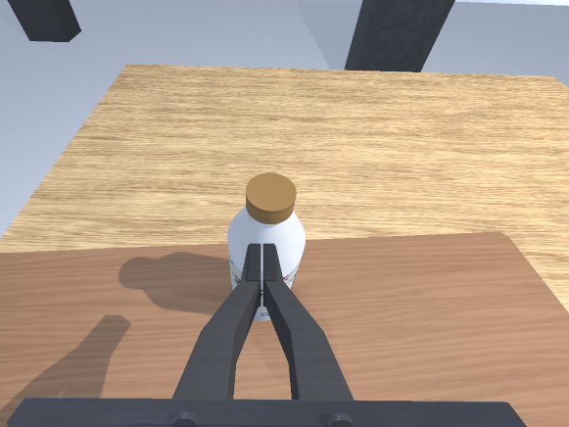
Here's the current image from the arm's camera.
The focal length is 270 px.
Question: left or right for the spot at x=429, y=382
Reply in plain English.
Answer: It's right for the spot at x=429, y=382.

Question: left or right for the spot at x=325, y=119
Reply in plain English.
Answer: It's right for the spot at x=325, y=119.

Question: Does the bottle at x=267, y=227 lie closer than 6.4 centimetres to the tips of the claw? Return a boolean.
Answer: True

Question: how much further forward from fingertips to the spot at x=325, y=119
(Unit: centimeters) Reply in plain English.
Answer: 38.4 centimetres more.

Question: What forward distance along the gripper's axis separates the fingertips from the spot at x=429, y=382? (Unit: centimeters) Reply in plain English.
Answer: 3.9 centimetres.

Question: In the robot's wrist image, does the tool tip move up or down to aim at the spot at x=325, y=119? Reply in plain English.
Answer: Camera frame says up.

